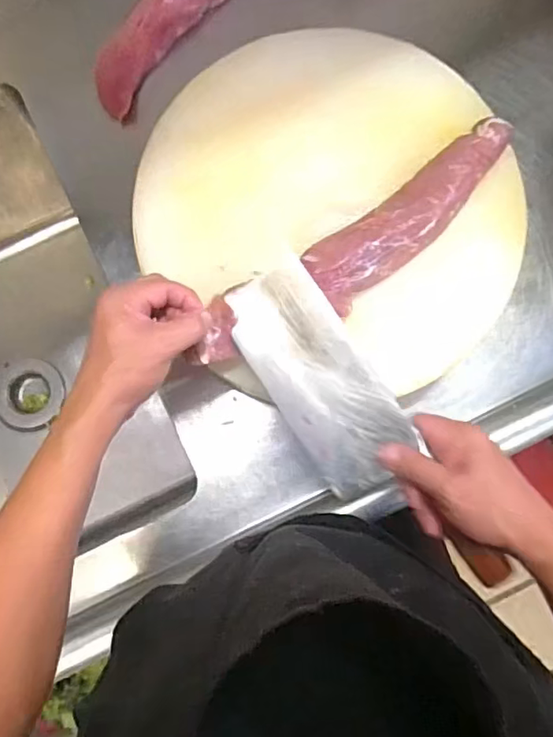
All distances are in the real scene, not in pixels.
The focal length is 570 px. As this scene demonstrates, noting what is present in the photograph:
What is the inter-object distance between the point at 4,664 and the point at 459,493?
0.310 metres

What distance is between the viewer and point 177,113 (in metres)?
0.519

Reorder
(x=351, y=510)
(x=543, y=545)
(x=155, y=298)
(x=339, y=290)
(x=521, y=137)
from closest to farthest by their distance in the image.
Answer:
(x=543, y=545), (x=155, y=298), (x=339, y=290), (x=351, y=510), (x=521, y=137)

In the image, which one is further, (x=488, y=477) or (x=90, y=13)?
(x=90, y=13)

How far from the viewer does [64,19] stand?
66.5cm

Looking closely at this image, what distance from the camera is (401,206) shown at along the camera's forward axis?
1.676 feet

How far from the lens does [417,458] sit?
1.422ft

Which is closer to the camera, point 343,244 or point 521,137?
point 343,244

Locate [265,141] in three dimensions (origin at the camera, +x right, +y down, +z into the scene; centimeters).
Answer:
(-1.0, -20.7, 51.9)

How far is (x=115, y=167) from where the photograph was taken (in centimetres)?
63.2

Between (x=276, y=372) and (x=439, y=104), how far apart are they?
11.66 inches

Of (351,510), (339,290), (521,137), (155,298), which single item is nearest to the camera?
(155,298)

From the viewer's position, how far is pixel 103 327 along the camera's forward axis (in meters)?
0.418

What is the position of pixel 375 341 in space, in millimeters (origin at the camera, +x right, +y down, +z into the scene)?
(92, -25, 534)

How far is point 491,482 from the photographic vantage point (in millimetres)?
413

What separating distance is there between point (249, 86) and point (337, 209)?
0.441 feet

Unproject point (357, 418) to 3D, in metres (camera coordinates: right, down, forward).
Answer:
(0.065, 0.041, 0.463)

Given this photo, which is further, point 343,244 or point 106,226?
point 106,226

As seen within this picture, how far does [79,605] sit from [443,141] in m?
0.564

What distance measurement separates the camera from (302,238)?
0.540 meters

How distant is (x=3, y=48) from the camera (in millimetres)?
649

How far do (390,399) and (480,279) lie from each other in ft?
0.596

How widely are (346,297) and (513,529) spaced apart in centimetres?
23.3
